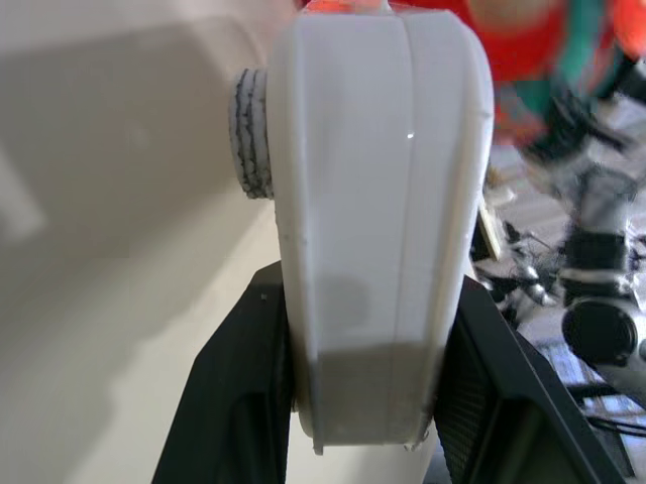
Depth reading at the white box seen at <379, 203>?
A: 5.8 cm
B: 3.0 cm
C: 11.5 cm
A
Can you tell how far the spot at <323, 420> is from the camera?
A: 7.4 cm
B: 3.7 cm
C: 14.8 cm
A
Now find how far the white box seen at <379, 203> is from the spot at <323, 420>.
A: 7.6 cm
B: 4.3 cm
C: 2.4 cm
B
Estimate depth: the spot at <410, 442>.
A: 7.8 cm
B: 13.6 cm
A
Which one is less deep in the scene, the spot at <388, 392> or the spot at <596, 189>?
A: the spot at <388, 392>
B: the spot at <596, 189>
A
Distance of the spot at <424, 396> from the lens?
A: 10.2 cm
B: 7.1 cm
C: 4.9 cm
D: 3.4 cm
B
i need the depth for the spot at <284, 126>
A: 3.1 cm
B: 5.7 cm
B
